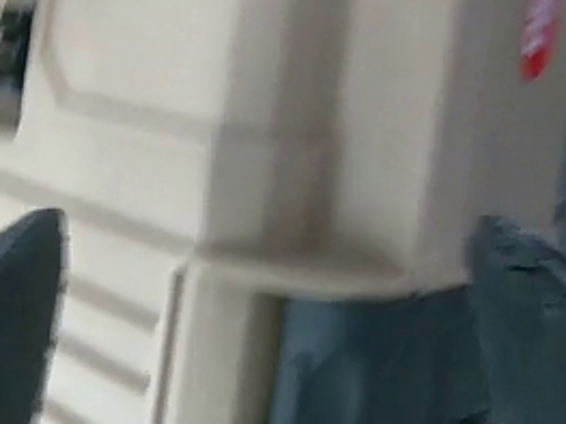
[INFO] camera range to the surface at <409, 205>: 0.201 m
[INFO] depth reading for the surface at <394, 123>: 0.201 m
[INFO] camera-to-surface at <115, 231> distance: 0.216 m
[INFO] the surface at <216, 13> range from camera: 0.192 m
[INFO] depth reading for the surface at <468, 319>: 0.233 m
